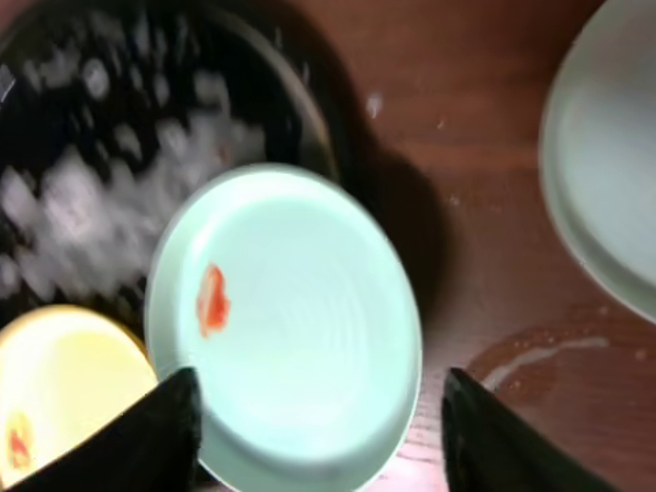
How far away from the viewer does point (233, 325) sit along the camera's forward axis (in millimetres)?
285

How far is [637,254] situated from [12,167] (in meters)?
0.423

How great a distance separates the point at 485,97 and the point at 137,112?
0.737ft

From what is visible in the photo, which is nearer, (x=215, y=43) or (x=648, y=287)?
(x=648, y=287)

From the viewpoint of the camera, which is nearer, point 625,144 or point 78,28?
point 625,144

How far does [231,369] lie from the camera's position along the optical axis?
0.940ft

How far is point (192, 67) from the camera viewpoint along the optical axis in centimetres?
28.5

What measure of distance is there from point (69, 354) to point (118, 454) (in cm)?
32.2

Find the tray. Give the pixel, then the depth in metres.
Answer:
[88,149], 0.317 metres

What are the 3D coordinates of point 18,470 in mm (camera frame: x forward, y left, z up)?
(336, 241, -175)

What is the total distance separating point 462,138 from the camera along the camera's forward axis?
0.793 ft

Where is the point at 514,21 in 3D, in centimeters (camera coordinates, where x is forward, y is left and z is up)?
(22.9, -9.6, 11.6)

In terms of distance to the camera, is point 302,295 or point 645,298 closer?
point 645,298

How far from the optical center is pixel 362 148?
10.19 inches

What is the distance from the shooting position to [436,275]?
25.1cm

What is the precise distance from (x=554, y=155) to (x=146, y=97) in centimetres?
25.3

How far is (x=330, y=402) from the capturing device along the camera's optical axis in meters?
0.261

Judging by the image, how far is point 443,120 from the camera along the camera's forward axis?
0.244 meters

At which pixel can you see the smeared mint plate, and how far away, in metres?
(286,321), 0.272 metres
